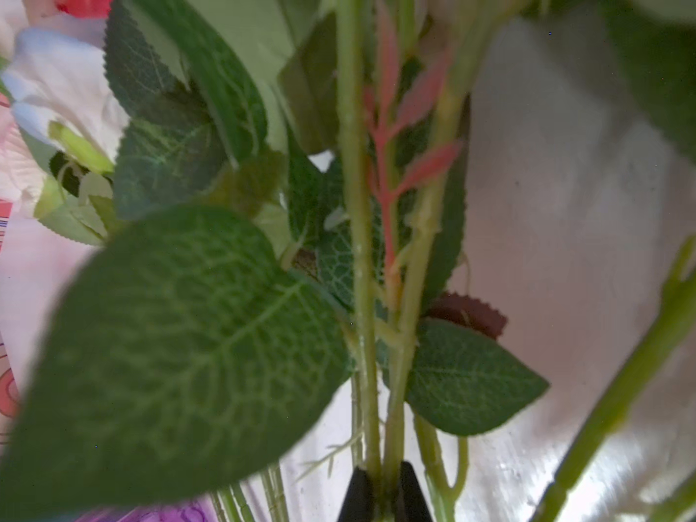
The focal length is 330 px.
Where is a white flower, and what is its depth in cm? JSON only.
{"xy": [52, 76], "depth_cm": 12.8}
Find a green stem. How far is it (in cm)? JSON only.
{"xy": [281, 511], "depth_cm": 18.5}
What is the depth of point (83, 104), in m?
0.13
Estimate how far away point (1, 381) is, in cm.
59.0
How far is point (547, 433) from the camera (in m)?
0.10
